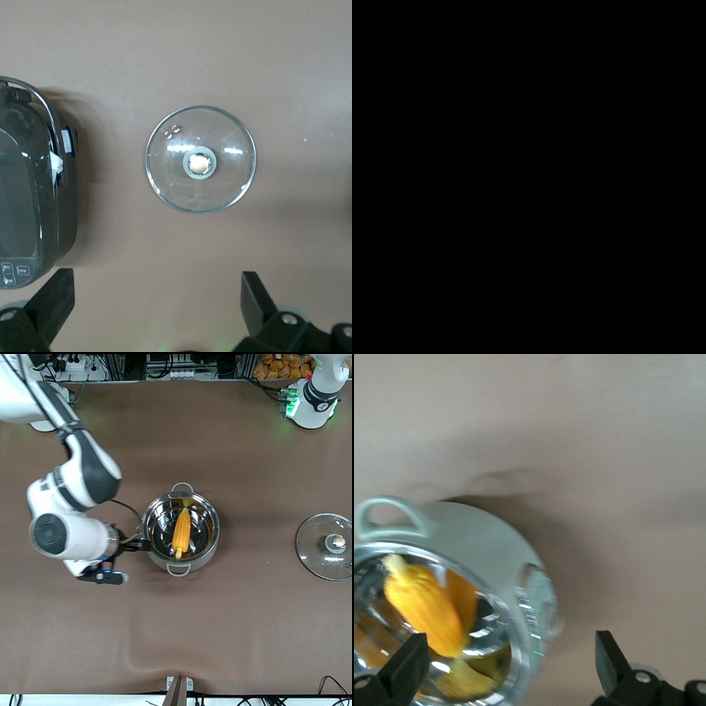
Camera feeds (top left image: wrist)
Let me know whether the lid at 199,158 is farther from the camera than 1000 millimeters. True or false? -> False
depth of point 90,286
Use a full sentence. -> Looking through the camera, point 90,286 is about 70.1 centimeters away.
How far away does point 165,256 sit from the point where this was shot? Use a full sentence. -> Seen from the camera, point 165,256 lies at a depth of 67.4 centimeters.
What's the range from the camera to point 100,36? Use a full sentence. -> Looking through the camera, point 100,36 is about 60.7 centimeters away.
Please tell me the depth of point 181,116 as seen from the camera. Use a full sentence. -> Point 181,116 has a depth from the camera of 62.1 centimeters.
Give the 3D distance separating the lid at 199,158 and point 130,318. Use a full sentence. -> The distance of the lid at 199,158 from point 130,318 is about 44.5 centimeters.
